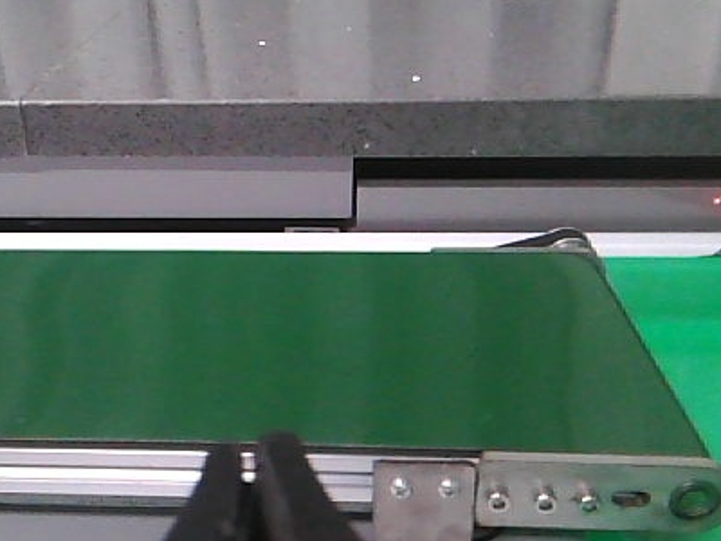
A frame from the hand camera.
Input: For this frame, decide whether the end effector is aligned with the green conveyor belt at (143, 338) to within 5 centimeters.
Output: No.
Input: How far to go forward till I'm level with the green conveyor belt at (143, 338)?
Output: About 23.2 centimeters.
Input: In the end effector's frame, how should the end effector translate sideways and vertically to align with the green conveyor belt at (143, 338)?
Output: Left by 4.7 centimeters, down by 8.5 centimeters.
